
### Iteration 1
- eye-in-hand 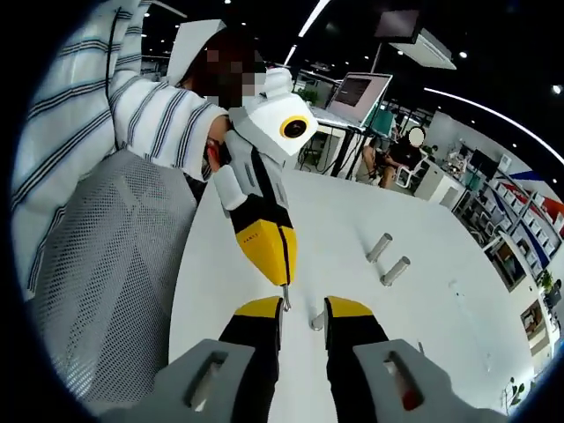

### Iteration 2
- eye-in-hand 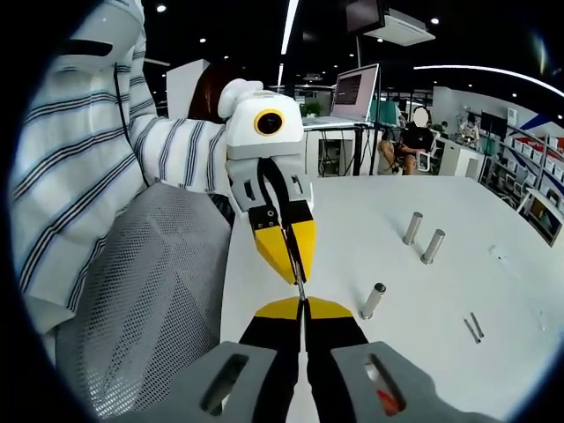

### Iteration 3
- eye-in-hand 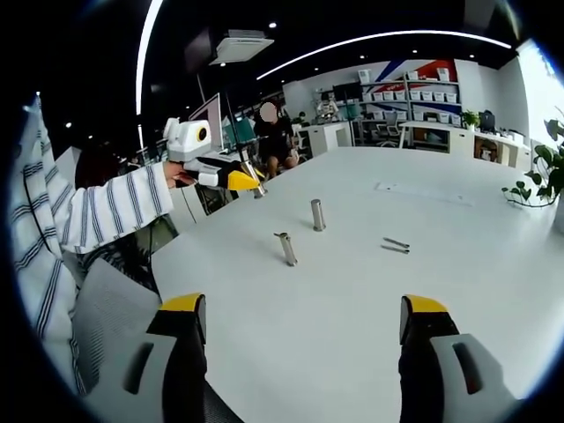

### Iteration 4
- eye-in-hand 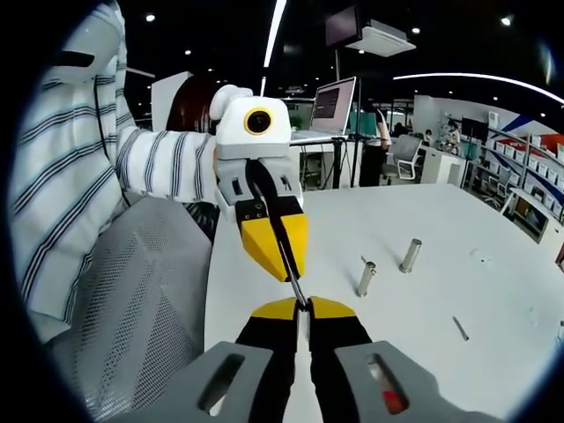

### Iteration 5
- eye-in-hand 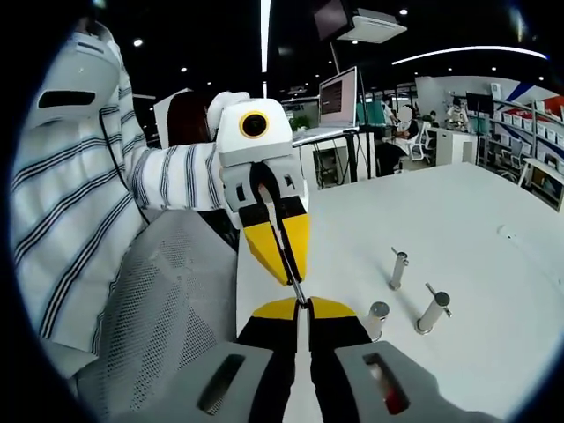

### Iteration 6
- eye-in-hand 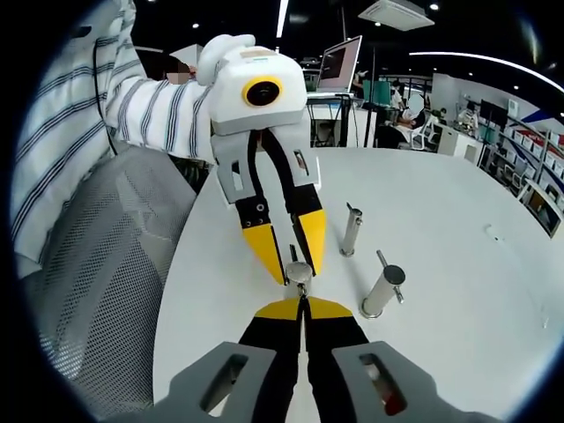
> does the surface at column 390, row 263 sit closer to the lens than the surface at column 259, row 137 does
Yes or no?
no
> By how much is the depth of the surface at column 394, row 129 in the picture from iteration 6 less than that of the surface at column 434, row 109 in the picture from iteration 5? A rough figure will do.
54 inches
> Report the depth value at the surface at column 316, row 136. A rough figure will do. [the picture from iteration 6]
93 inches
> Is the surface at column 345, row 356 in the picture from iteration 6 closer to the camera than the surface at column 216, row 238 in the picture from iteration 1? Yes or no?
yes
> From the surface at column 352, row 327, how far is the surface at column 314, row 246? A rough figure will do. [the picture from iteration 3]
7 inches
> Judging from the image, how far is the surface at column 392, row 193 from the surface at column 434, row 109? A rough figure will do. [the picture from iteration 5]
214 inches
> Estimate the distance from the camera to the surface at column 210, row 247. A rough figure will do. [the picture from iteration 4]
14 inches
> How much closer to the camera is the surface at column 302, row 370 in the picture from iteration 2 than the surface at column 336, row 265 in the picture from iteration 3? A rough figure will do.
6 inches
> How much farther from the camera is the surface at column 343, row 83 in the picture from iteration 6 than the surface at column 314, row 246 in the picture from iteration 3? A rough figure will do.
7 inches
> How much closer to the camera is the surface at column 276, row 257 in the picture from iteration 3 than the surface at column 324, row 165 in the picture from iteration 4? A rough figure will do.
82 inches
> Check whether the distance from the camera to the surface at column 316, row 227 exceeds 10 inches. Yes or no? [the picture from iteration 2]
yes
